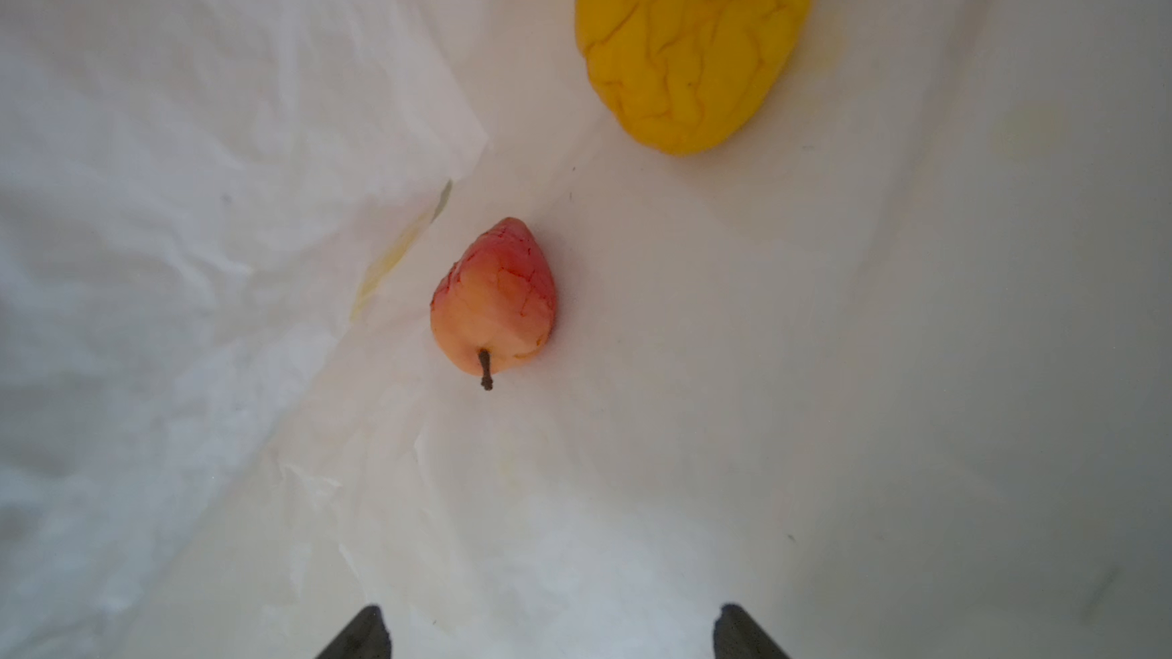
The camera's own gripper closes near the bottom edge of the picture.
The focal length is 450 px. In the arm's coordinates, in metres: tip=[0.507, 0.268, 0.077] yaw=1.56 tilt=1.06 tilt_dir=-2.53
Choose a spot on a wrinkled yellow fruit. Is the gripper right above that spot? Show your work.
Wrinkled yellow fruit: pixel (685, 58)
Going straight down, the gripper lands at: (696, 599)
Offset right in the image ≈ 0.037 m, after correcting for the viewing angle (in raw pixels, the point is left of the landing spot)
Offset up in the image ≈ 0.136 m
Image right, in the arm's axes = (cos(yaw), sin(yaw)) = (cos(1.56), sin(1.56)) = (0.011, 1.000)
Image up, in the arm's axes = (-sin(yaw), cos(yaw)) = (-1.000, 0.011)
Move = offset right × image right + offset up × image up = 0.037 × (0.011, 1.000) + 0.136 × (-1.000, 0.011) = (-0.136, 0.038) m
Target = tip + move = (0.507, 0.268) + (-0.136, 0.038) = (0.371, 0.306) m
Length of the move = √((-0.136)² + 0.038²) = 0.141 m
Lined up (within 0.02 m)? 0.141 ≥ 0.02, so no
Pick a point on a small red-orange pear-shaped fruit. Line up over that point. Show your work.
Small red-orange pear-shaped fruit: pixel (494, 299)
Going straight down, the gripper lands at: (696, 599)
Offset right in the image ≈ -0.051 m
Offset up in the image ≈ 0.099 m
Image right, in the arm's axes = (cos(yaw), sin(yaw)) = (cos(1.56), sin(1.56)) = (0.011, 1.000)
Image up, in the arm's axes = (-sin(yaw), cos(yaw)) = (-1.000, 0.011)
Move = offset right × image right + offset up × image up = -0.051 × (0.011, 1.000) + 0.099 × (-1.000, 0.011) = (-0.100, -0.050) m
Target = tip + move = (0.507, 0.268) + (-0.100, -0.050) = (0.407, 0.218) m
Length of the move = √((-0.100)² + (-0.050)²) = 0.112 m
Already lined up (within 0.02 m)? 0.112 ≥ 0.02, so no
